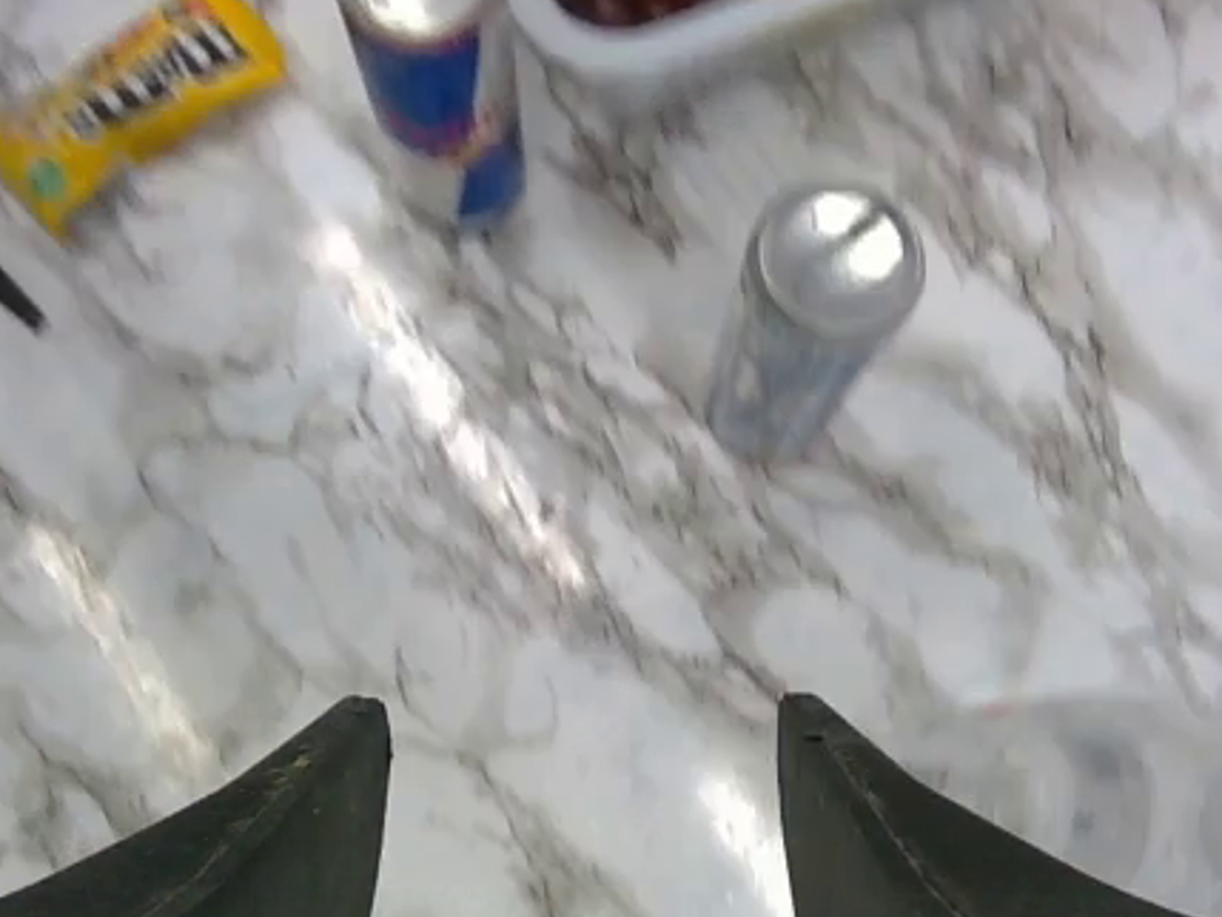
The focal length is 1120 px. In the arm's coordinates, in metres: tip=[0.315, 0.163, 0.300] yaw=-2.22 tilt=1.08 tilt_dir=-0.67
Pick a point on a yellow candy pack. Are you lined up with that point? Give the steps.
Yellow candy pack: at (135, 78)
Spot straight below the gripper: (580, 781)
Offset right in the image ≈ -0.179 m
Offset up in the image ≈ 0.275 m
Image right, in the arm's axes = (cos(yaw), sin(yaw)) = (cos(-2.22), sin(-2.22)) = (-0.605, -0.797)
Image up, in the arm's axes = (-sin(yaw), cos(yaw)) = (0.797, -0.605)
Move = offset right × image right + offset up × image up = -0.179 × (-0.605, -0.797) + 0.275 × (0.797, -0.605) = (0.327, -0.024) m
Target = tip + move = (0.315, 0.163) + (0.327, -0.024) = (0.642, 0.139) m
Length of the move = √(0.327² + (-0.024)²) = 0.328 m
Lined up (within 0.02 m)? 0.328 ≥ 0.02, so no
